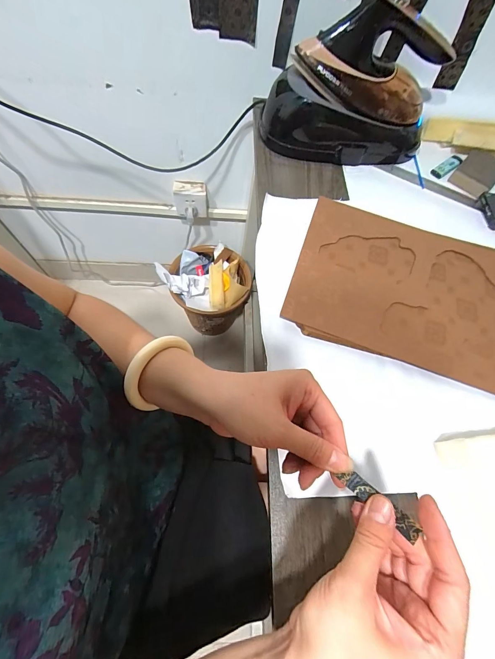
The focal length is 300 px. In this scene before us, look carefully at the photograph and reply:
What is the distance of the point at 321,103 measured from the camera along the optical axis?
0.494m

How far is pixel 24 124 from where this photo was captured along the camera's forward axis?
0.653 metres

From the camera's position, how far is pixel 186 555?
360mm

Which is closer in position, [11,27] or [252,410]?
[252,410]

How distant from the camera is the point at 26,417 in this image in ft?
0.627

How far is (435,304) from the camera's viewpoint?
1.428 ft

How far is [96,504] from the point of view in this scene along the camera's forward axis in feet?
0.762

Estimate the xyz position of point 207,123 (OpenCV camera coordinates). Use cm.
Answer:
(-9.3, -47.9, 68.4)

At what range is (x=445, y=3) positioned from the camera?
0.497m

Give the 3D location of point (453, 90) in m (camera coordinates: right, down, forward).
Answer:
(0.421, -0.490, 0.607)

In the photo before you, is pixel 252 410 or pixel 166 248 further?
pixel 166 248

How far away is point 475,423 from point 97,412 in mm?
430

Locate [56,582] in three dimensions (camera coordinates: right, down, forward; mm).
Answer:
(-119, 157, 188)

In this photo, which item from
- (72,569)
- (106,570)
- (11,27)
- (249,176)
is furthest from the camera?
(249,176)

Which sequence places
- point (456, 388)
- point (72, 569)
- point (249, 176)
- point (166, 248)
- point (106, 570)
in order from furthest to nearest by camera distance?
point (166, 248) → point (249, 176) → point (456, 388) → point (106, 570) → point (72, 569)

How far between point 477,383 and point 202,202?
727 mm

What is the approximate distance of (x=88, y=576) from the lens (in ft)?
0.692

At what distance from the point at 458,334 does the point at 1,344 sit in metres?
0.507

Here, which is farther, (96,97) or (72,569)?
(96,97)

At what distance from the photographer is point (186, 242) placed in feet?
3.363

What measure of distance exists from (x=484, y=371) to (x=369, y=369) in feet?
0.493

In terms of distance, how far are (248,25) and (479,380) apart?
65.9 centimetres
